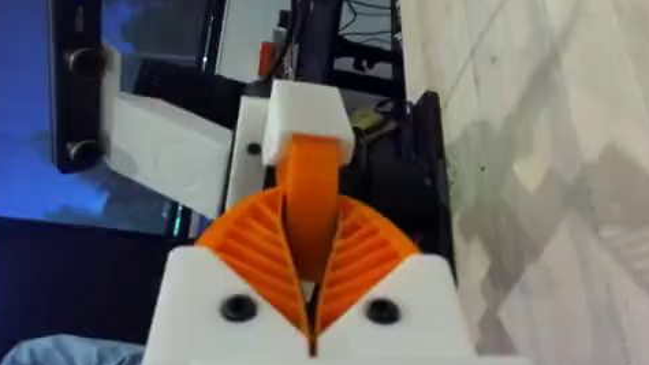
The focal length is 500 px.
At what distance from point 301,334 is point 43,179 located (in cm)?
228.2

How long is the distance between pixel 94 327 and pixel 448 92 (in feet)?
4.959

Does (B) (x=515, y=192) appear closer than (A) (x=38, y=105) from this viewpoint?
Yes

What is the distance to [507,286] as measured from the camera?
349 millimetres

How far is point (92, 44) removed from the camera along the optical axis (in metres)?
0.286

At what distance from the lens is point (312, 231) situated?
179 millimetres

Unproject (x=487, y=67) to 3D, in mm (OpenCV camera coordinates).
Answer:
(132, -94, 413)

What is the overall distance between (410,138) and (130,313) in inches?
55.93

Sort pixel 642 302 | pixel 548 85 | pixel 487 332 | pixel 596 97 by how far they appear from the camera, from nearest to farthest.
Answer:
pixel 642 302
pixel 596 97
pixel 548 85
pixel 487 332

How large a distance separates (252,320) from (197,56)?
2271 mm

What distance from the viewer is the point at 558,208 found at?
1.023 ft

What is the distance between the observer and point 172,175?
310mm

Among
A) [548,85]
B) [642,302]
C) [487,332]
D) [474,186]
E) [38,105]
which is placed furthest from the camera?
[38,105]

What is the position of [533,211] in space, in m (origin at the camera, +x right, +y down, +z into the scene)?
(0.135, 0.019, 0.333)

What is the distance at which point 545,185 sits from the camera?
0.326m

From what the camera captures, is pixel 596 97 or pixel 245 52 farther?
pixel 245 52

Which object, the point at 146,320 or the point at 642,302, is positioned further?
the point at 146,320

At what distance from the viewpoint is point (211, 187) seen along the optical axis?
0.305m

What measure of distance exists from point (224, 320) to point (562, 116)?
0.266 metres

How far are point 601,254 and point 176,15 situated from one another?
236.2 centimetres

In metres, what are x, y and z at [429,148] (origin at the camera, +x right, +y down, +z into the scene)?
(0.097, -0.032, 0.467)

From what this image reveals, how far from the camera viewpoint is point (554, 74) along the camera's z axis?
331 millimetres

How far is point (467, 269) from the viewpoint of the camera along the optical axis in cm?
40.0
